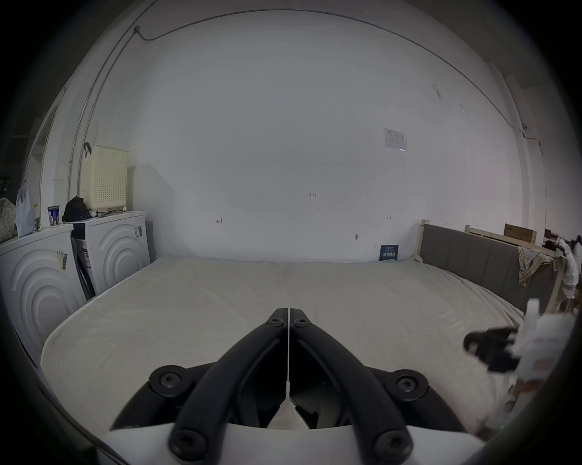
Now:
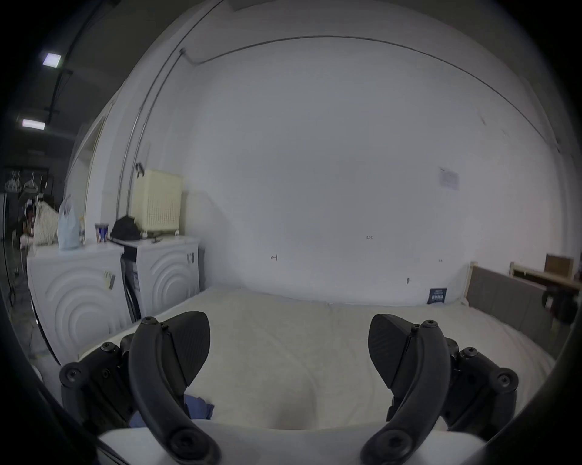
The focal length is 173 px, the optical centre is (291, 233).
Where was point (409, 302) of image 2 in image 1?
[360, 259]
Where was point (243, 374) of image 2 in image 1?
[185, 331]
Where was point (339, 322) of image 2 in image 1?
[285, 278]
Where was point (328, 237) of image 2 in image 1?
[271, 196]
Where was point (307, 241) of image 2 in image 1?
[250, 202]
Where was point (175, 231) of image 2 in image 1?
[122, 207]
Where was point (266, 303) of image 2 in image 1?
[213, 267]
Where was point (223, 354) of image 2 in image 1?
[167, 315]
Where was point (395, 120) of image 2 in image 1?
[342, 85]
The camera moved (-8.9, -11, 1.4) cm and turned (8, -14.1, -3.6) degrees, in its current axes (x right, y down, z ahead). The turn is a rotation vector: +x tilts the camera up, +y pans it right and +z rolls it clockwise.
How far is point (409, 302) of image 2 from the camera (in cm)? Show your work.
Match in image 1: (360, 259)
Lens distortion: too large to triangulate
Depth: about 101.2 cm
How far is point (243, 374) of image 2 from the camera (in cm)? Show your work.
Match in image 1: (185, 331)
Lens distortion: too large to triangulate
Depth: about 43.0 cm
